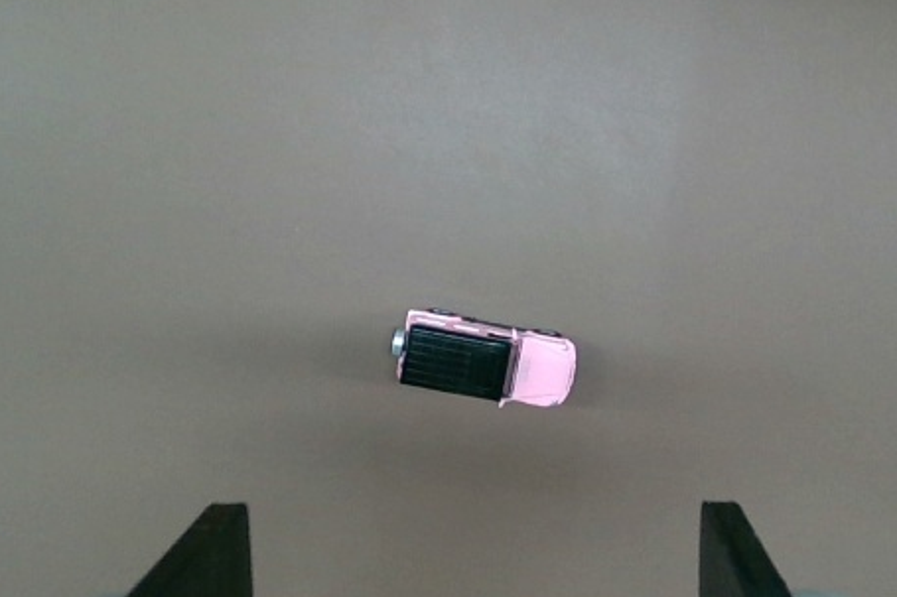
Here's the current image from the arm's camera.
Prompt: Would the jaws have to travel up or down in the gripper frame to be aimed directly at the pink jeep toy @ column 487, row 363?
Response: For pointing at the pink jeep toy @ column 487, row 363, the required vertical shift in the gripper's frame is down.

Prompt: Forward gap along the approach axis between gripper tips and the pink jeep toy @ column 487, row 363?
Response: Ignoring sideways offset, the pink jeep toy @ column 487, row 363 is ahead of the fingertips along the gripper's axis by 35.7cm.

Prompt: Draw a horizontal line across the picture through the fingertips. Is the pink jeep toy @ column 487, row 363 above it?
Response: Yes.

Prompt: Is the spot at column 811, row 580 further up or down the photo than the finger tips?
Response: The spot at column 811, row 580 is further down in the photo.

